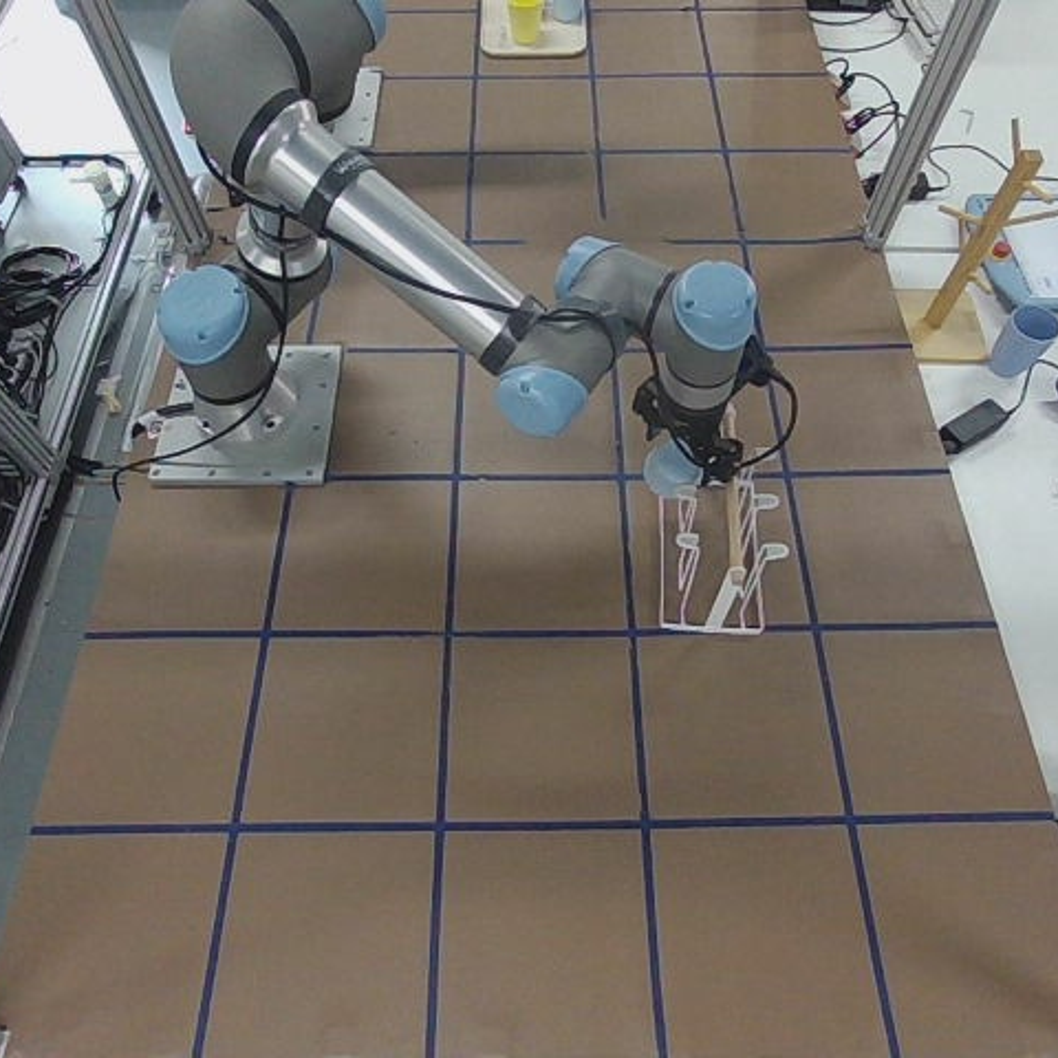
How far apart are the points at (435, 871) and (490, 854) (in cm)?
6.4
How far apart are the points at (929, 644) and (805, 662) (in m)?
0.17
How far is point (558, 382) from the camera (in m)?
0.72
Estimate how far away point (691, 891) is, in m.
0.91
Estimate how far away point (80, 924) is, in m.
0.89
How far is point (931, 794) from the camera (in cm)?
95.5
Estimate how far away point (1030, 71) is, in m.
1.78
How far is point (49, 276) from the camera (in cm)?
225.5
